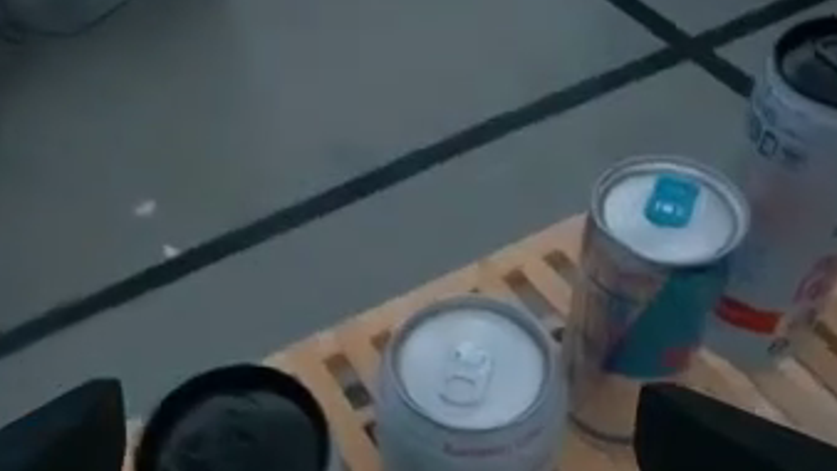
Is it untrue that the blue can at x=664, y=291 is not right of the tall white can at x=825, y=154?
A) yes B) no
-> B
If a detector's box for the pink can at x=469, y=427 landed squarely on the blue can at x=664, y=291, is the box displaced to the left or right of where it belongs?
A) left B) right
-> B
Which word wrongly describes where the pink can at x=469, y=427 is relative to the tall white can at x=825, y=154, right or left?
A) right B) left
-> A
